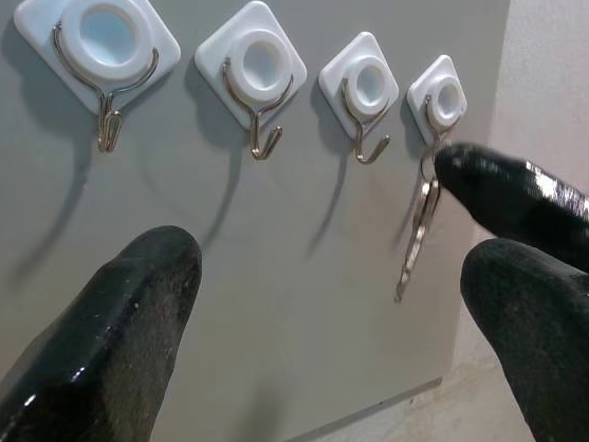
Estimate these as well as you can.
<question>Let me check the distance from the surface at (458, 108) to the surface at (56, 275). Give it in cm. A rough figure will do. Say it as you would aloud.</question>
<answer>Twenty-three centimetres.</answer>
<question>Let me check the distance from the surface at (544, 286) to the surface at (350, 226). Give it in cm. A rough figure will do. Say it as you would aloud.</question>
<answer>Seventeen centimetres.</answer>
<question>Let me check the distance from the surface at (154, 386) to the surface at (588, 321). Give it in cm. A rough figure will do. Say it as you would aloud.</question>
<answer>Seven centimetres.</answer>
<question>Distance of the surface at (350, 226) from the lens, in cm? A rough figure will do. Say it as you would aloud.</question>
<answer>Twenty-four centimetres.</answer>
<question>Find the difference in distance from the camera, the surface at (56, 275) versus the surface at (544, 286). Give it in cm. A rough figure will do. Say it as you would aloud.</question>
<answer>Nine centimetres.</answer>
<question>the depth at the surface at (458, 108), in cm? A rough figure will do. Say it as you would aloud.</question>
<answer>Twenty-six centimetres.</answer>
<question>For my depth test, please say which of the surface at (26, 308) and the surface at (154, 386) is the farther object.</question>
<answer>The surface at (26, 308).</answer>
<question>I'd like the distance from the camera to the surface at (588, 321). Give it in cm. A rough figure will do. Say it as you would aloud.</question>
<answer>Six centimetres.</answer>
